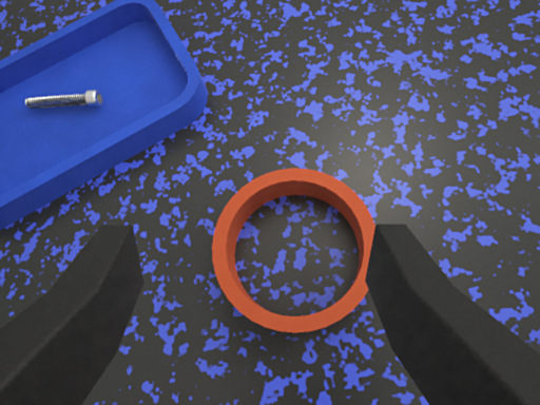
- From the camera, how far is the tray near [127, 87]?
- about 27.7 centimeters
- Give the depth of the spot at pixel [465, 112] relative to the camera.
- about 23.9 centimeters
- Camera distance of the bolt near [66, 100]?
- about 26.8 centimeters
- Checking: how far is the spot at pixel [44, 116] from my camera right now?
- about 27.7 centimeters
- Is the spot at pixel [273, 386] or is the spot at pixel [159, 68] the farther one from the camera?
- the spot at pixel [159, 68]
- At what distance from the camera does the spot at pixel [122, 208] appear?
- about 24.7 centimeters
